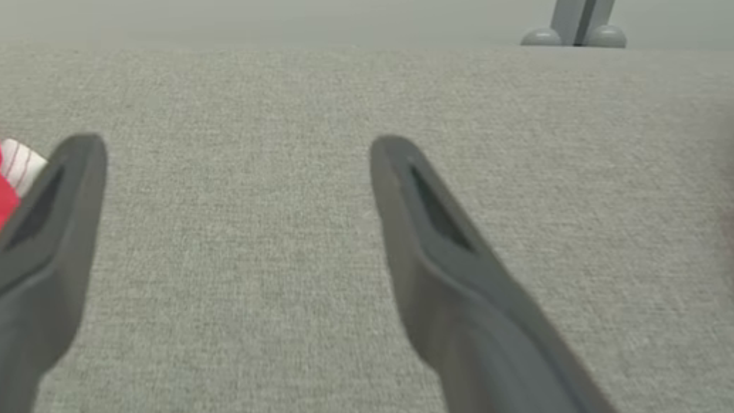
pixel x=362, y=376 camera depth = 0.22 metres
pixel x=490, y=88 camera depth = 0.38 metres
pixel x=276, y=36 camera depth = 0.72 metres
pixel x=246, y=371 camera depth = 0.22 metres
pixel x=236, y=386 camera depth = 0.21 metres
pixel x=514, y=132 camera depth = 0.34 metres
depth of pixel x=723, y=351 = 0.24 metres
